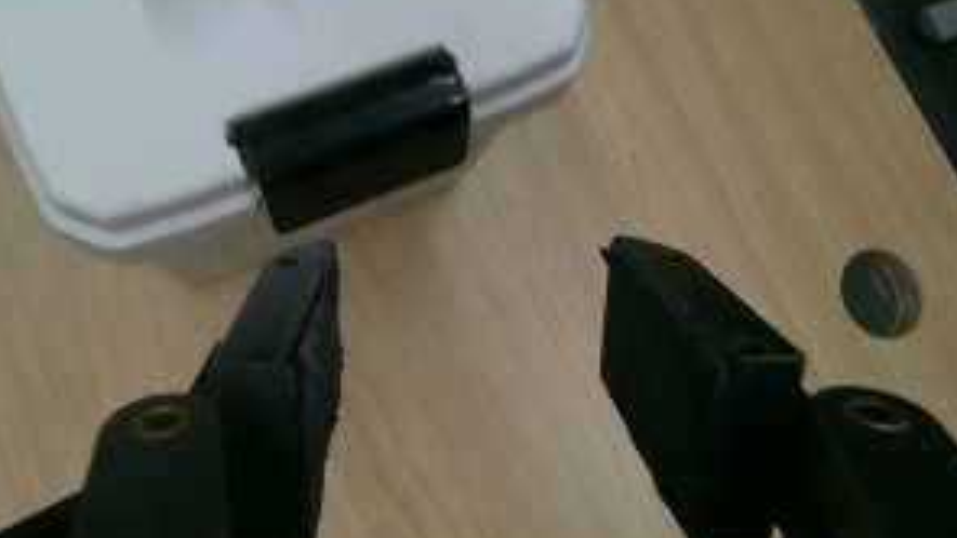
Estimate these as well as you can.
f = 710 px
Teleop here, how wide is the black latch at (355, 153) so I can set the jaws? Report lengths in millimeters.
37 mm.
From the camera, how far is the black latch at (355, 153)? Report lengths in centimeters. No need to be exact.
20 cm.
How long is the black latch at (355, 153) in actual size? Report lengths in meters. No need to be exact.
0.07 m.
